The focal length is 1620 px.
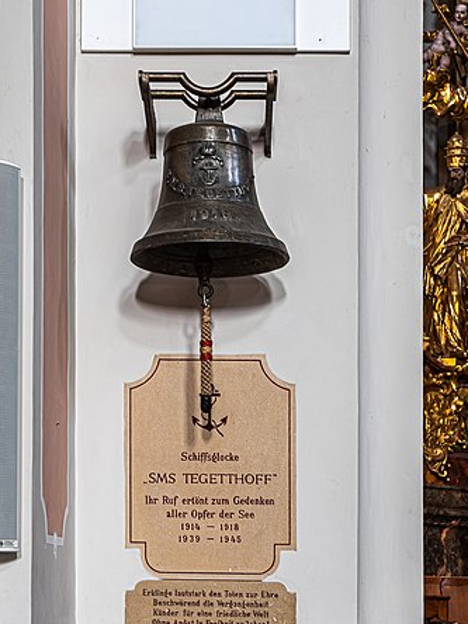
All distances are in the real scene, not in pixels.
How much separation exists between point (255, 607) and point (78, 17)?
76.1 inches

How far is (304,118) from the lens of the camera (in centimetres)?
508

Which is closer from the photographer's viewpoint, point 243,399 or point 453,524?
point 243,399

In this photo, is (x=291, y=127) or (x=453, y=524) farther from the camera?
(x=453, y=524)

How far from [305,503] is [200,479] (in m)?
0.33

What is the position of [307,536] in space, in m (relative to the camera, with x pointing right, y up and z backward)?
(0.22, -0.69, -4.95)

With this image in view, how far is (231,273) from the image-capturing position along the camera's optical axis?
4936 mm

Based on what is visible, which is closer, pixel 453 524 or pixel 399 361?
pixel 399 361

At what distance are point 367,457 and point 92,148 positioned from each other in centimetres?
130

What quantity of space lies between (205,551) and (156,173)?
1186 mm

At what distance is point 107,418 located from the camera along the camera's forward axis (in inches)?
197

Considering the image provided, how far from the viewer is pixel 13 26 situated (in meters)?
4.52

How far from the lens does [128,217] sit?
5078 millimetres

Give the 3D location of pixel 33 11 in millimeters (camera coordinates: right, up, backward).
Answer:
(-565, 843, -4549)

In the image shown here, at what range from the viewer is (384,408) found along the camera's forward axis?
4.99m

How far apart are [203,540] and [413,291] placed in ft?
3.34

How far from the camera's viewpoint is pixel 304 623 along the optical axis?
193 inches

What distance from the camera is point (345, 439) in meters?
4.97

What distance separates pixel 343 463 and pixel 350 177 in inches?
34.9

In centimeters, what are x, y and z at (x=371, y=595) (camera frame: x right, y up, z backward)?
(42, -86, -491)

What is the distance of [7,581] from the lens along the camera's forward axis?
4.36 metres
